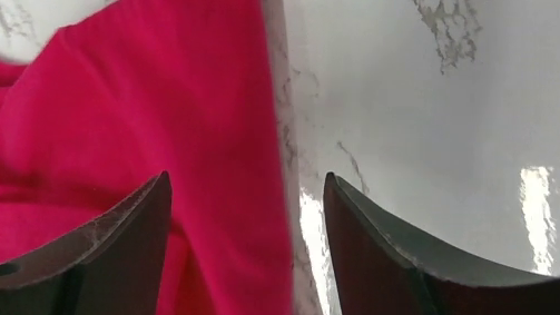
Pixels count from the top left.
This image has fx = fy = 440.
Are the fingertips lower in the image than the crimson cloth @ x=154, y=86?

Yes.

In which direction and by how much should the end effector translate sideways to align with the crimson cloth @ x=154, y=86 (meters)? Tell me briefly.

Just about 0.036 m to the left.

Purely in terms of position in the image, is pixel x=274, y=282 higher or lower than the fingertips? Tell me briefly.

In the image, pixel x=274, y=282 appears lower than the fingertips.

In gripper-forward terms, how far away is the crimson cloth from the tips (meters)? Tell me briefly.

Looks like 0.042 m.

